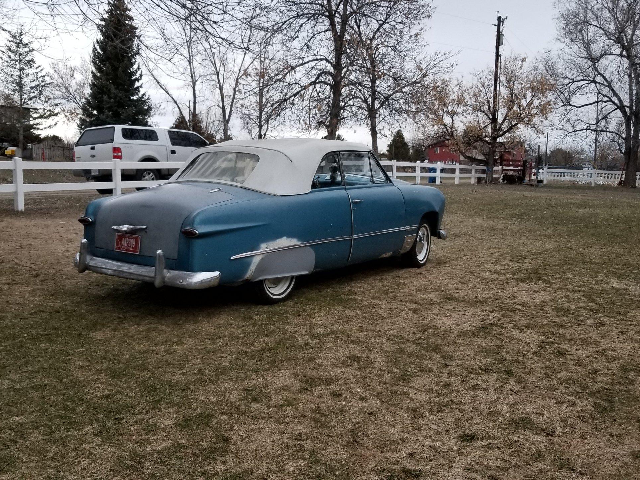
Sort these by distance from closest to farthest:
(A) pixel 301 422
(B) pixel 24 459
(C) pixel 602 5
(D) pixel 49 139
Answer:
(B) pixel 24 459 < (A) pixel 301 422 < (C) pixel 602 5 < (D) pixel 49 139

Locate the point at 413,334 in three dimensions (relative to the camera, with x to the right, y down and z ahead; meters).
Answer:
(0.71, 0.71, 4.67)

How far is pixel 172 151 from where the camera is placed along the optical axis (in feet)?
57.3

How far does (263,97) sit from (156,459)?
1860cm

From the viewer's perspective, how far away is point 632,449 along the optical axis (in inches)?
116

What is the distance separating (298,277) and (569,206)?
35.4 ft

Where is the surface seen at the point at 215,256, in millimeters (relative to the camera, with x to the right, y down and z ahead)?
(-805, 129, 4655)

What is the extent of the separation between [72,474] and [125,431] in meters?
0.42

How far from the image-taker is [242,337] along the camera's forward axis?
14.7 feet

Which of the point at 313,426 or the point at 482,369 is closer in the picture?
the point at 313,426

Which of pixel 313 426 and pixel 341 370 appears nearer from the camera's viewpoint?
pixel 313 426

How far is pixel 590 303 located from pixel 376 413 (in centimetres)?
330

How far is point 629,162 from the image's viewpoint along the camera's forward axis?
3305 centimetres

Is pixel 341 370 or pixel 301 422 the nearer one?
pixel 301 422

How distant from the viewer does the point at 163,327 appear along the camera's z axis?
4668mm

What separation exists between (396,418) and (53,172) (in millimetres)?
26860

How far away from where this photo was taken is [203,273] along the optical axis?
4.58m

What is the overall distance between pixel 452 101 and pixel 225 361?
38.7 meters

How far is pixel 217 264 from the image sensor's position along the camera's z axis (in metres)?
4.67

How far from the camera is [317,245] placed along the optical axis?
18.2 feet

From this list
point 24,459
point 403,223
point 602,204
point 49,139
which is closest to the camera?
point 24,459

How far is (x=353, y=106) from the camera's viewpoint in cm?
2131

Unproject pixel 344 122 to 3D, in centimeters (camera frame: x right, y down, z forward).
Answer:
(86, -421, 2202)
